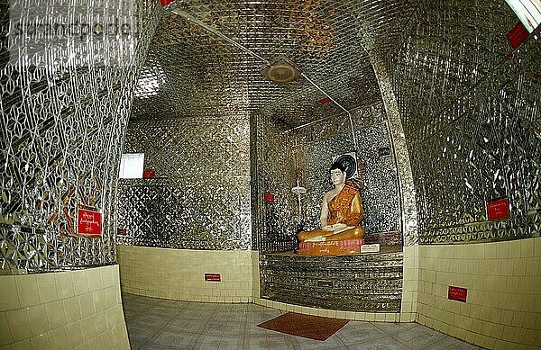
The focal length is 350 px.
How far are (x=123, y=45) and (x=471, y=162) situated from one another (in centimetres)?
292

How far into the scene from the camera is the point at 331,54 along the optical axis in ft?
13.3

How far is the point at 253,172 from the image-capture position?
17.9ft

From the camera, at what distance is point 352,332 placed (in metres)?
3.57

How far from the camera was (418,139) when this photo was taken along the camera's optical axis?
3797 millimetres

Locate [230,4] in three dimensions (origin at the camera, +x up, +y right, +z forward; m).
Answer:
(1.57, -0.37, 3.24)

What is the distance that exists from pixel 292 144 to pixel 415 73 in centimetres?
292

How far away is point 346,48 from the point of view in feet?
12.9

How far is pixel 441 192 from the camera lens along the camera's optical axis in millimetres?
3488

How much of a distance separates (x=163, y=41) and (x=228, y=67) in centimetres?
87

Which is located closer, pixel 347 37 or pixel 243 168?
pixel 347 37

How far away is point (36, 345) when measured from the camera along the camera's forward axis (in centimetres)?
167

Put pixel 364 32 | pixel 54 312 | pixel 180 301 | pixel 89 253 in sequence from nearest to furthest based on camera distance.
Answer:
pixel 54 312 → pixel 89 253 → pixel 364 32 → pixel 180 301

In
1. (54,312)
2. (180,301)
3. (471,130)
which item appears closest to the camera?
(54,312)

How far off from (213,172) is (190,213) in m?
0.75

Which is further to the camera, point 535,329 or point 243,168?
point 243,168

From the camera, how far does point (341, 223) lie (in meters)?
4.92

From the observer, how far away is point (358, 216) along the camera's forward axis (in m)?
4.89

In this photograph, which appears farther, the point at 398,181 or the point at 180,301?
the point at 180,301

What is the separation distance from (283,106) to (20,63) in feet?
13.3

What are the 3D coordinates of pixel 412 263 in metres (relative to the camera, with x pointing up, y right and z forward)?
(-0.95, 1.53, 3.80)

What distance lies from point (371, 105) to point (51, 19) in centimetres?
448

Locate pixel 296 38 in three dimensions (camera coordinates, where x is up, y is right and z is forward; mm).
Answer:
(1465, 275, 3775)
